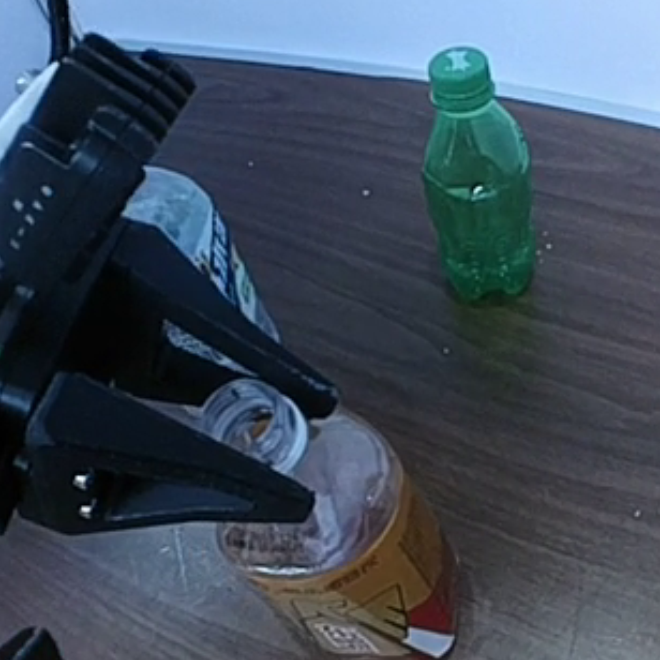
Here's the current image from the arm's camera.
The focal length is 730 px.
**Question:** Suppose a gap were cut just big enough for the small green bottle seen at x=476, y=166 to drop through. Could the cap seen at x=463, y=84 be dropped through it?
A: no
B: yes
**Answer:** B

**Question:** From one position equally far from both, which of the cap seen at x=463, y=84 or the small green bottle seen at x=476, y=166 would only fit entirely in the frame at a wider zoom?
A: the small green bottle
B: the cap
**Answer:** A

